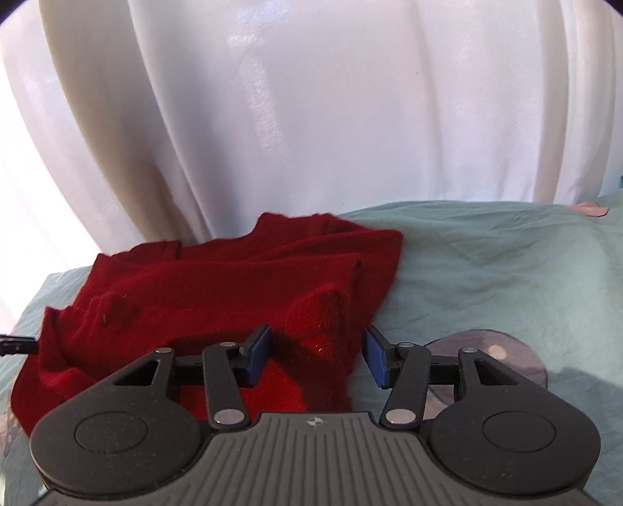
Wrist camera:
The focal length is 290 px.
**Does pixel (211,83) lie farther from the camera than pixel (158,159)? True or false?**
false

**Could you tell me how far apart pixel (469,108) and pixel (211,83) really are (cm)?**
31.9

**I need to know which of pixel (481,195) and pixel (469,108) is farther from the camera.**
pixel (481,195)

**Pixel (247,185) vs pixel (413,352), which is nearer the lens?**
pixel (413,352)

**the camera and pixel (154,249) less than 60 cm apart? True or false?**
true

